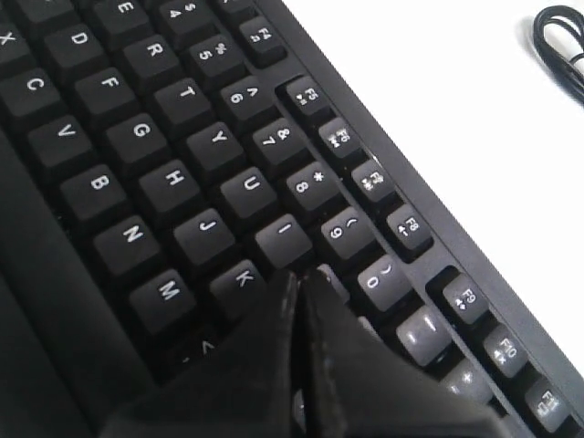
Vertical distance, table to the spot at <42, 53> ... 22 millimetres
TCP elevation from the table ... 34 millimetres
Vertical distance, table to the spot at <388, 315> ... 24 millimetres
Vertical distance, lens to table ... 155 millimetres
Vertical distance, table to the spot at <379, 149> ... 23 millimetres
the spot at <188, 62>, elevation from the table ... 23 millimetres
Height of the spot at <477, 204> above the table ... 0 millimetres
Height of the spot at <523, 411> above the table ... 26 millimetres
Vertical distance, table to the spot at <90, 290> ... 22 millimetres
